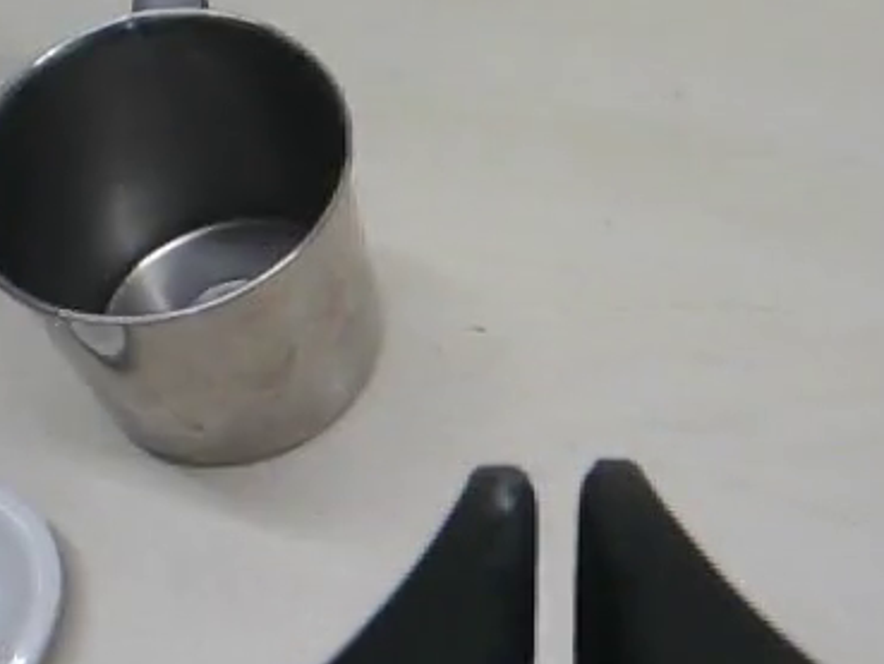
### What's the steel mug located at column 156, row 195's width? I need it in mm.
113 millimeters

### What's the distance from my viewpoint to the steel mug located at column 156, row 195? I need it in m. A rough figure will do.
0.33 meters

